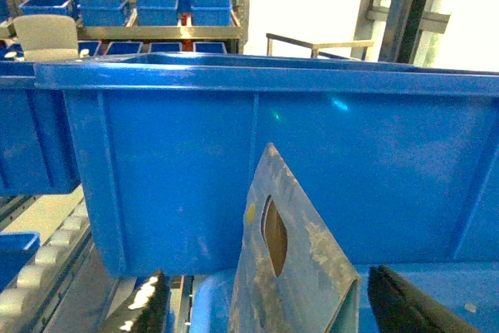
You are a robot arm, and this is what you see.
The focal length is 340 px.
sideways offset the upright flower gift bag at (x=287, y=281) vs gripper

0.008 m to the right, approximately.

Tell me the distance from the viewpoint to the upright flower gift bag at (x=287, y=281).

The depth is 0.117 m.

